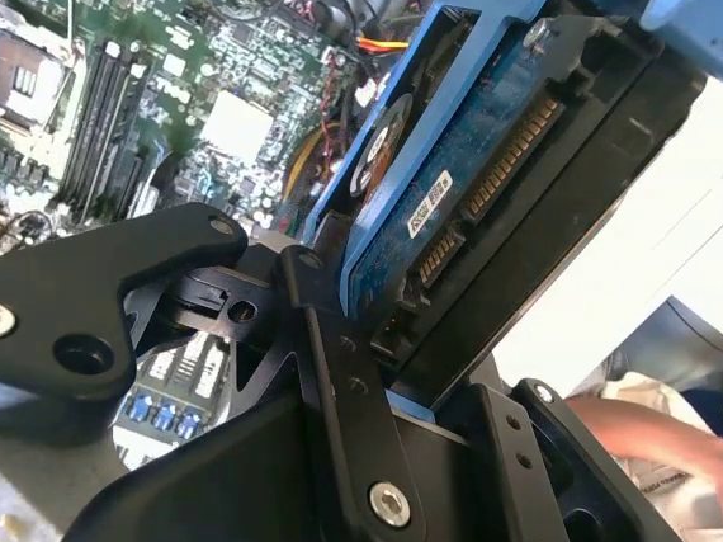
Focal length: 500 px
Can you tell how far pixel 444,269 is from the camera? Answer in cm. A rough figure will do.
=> Its depth is about 11 centimetres.
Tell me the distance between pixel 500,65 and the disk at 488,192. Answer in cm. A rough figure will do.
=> Close to 3 centimetres.
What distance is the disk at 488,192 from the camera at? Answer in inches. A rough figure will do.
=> Somewhere near 4 inches.
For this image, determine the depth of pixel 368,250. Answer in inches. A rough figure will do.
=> The camera is 5 inches from pixel 368,250.
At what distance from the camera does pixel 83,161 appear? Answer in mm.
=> Around 416 millimetres.
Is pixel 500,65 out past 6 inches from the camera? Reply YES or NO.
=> NO
